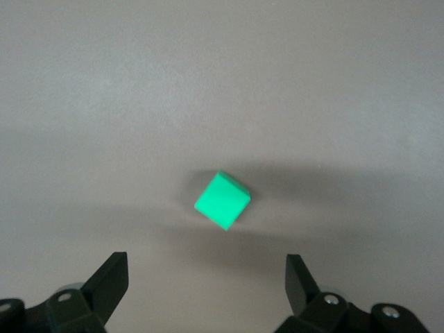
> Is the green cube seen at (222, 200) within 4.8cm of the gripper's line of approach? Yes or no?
Yes.
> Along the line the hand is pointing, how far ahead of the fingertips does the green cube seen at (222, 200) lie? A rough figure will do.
7cm.
